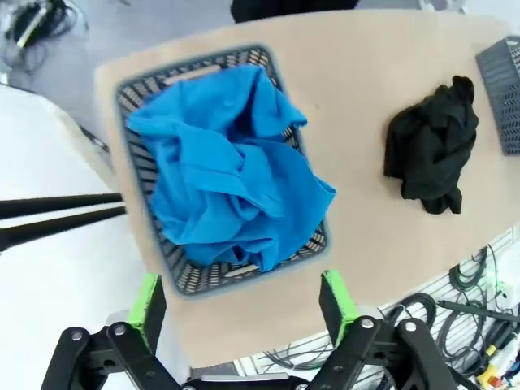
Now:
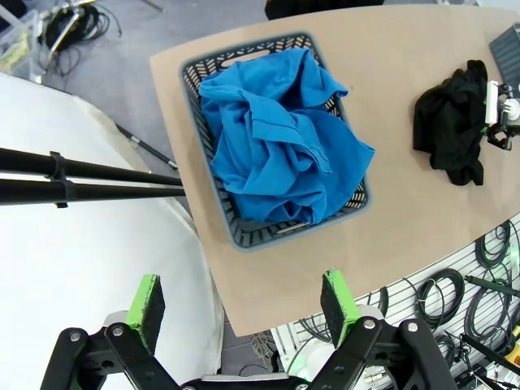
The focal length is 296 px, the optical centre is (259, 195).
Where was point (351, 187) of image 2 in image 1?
[307, 232]
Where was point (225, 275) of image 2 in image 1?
[175, 310]
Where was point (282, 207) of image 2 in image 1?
[230, 251]
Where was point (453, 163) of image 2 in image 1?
[427, 194]
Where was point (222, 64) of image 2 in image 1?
[164, 82]
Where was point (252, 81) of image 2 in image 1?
[195, 106]
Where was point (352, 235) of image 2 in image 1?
[312, 270]
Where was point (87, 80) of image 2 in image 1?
[53, 79]
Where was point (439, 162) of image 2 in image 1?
[410, 193]
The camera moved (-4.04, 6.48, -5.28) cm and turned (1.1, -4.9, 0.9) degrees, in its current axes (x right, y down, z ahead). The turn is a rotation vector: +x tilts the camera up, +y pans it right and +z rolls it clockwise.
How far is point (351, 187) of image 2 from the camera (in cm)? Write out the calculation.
Same point in image 1: (307, 232)
Lens distortion: small
Without the rotation = (307, 232) rotated by (-1.1, 4.9, -0.9) degrees = (334, 238)
Disparity in y = 238 - 187 = 51 px
Pixels from centre = 238 - 195 = 43 px
Depth = (focal length * move down - pixels from centre * move ahead) / disparity = (296 * 6.48 - 43 * (-5.28)) / 51 = (1918.08 - (-227.04)) / 51 = 2145.12 / 51 = 42.1 cm
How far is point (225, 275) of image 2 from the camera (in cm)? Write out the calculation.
Same point in image 1: (175, 310)
Lens distortion: too large to triangulate
Depth by eye ≈ 54.4 cm
